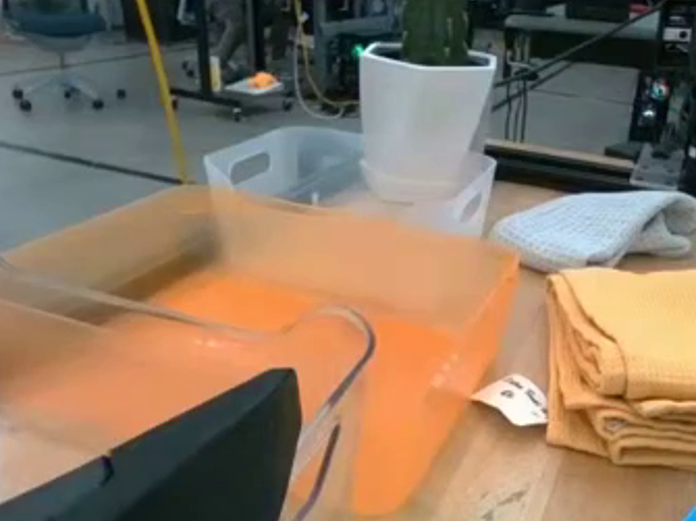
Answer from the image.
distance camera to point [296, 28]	375.3 cm
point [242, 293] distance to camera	49.6 cm
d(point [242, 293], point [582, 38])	88.6 cm
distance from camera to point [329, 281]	47.8 cm
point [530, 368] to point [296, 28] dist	361.1 cm
